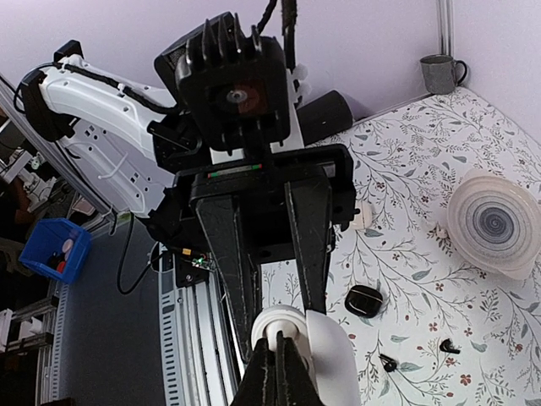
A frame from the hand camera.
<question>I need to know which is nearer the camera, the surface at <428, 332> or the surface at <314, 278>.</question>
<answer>the surface at <314, 278></answer>
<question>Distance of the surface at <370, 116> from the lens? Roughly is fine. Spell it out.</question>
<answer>seventy-two centimetres</answer>
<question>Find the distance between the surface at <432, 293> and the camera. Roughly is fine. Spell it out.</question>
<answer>thirty-seven centimetres</answer>
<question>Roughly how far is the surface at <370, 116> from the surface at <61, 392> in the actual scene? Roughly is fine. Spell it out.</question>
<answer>one hundred four centimetres</answer>
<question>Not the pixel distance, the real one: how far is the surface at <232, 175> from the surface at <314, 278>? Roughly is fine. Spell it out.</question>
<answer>seven centimetres</answer>
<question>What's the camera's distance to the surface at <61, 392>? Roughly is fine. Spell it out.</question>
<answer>forty-four centimetres</answer>
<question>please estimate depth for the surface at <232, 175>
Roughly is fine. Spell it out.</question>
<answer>fifteen centimetres</answer>
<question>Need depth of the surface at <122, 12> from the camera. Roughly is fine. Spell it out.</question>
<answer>forty-two centimetres</answer>
